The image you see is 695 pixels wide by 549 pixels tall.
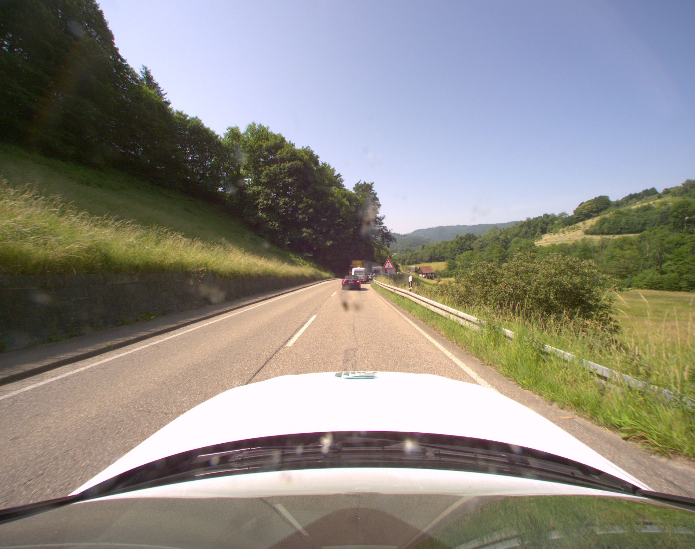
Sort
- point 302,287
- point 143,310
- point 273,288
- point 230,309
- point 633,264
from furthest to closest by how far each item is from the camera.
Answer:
point 633,264
point 302,287
point 273,288
point 230,309
point 143,310

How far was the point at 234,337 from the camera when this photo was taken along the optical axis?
21.0ft

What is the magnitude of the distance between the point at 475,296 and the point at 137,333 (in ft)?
40.9

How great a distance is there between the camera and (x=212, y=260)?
45.7 feet

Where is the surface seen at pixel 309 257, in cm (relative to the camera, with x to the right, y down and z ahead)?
(-948, -340, 5736)

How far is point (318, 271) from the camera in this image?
46.7 metres

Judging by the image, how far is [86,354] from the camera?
16.5ft

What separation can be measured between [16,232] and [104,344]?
3323mm

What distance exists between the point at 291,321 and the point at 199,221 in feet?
133

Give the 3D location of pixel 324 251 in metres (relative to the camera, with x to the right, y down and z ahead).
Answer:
(-5.82, -4.44, 53.81)

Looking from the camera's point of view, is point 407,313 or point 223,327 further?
point 407,313

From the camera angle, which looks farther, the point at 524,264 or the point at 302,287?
the point at 302,287

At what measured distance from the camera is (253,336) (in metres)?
6.45

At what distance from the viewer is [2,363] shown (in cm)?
440

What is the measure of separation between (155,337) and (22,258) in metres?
3.04

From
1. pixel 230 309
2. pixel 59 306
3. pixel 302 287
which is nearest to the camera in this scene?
pixel 59 306

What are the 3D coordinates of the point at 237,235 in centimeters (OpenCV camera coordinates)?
(-2067, -659, 4681)

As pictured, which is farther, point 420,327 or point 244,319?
point 244,319

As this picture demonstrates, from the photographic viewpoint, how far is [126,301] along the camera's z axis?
7894 mm

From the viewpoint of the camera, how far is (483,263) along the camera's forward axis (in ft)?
39.7

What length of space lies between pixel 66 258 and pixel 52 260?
32cm

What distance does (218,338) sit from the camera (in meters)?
6.19

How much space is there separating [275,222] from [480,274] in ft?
156
